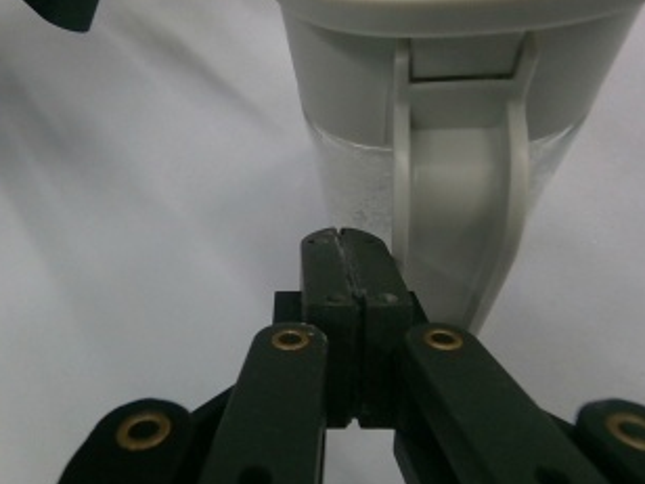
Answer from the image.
> Check if the point at column 411, row 359 is closer to camera than the point at column 11, row 306. Reply YES or NO.
YES
> Guess how far the point at column 86, row 462 is from the lens. Answer in cm. Reply in plain English.
Approximately 4.9 centimetres.
> What's the z-distance of the point at column 392, row 294 from the camera, in cm? Reply in plain English.
Maybe 8.1 centimetres.
> Is the point at column 524, row 302 out past 6.6 centimetres from the camera? Reply YES or NO.
YES
> How far does the point at column 319, row 258 lie from the point of view of this shot, in cm? Reply in plain English.
Around 9.6 centimetres.
> If I'm looking through this camera, how far away is the point at column 55, row 66, in cm? Reply in plain English.
The point at column 55, row 66 sits about 25.1 centimetres away.
